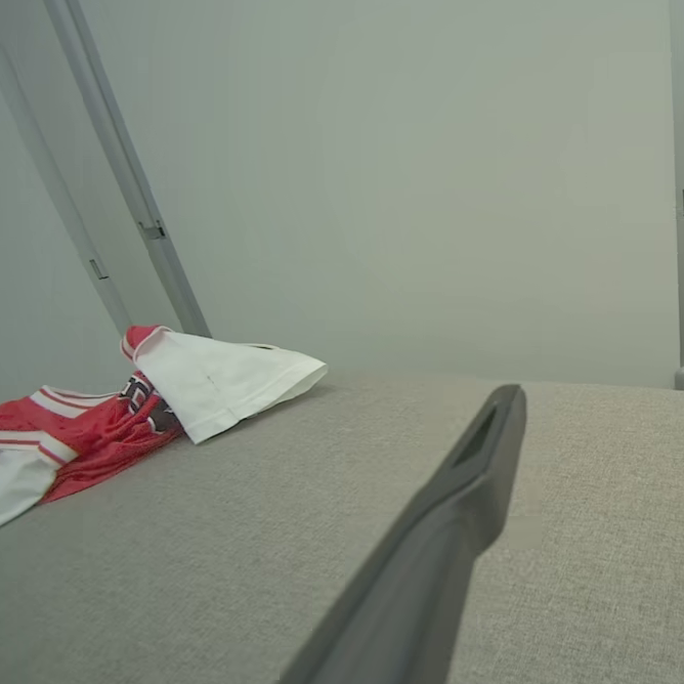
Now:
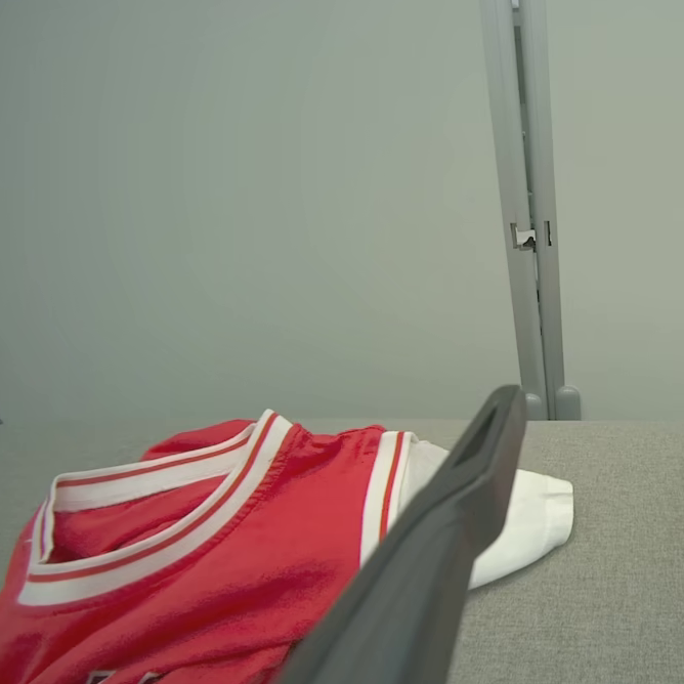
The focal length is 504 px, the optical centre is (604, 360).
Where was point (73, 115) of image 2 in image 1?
[288, 96]
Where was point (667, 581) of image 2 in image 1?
out of view
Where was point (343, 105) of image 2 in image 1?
[524, 75]
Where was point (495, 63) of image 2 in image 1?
[676, 21]
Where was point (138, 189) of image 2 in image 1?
[341, 164]
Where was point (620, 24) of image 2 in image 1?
out of view
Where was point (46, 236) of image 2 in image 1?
[265, 207]
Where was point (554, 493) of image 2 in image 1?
out of view
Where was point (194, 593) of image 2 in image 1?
hidden
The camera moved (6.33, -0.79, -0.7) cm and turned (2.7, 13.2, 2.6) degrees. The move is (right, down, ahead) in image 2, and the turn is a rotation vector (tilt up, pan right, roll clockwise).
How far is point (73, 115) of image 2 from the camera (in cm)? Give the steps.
Same point in image 1: (288, 96)
Lens distortion: too large to triangulate
Depth ≈ 61.8 cm
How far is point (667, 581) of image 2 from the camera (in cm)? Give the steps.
Same point in image 1: out of view, so can't triangulate
Depth ≈ 27.8 cm
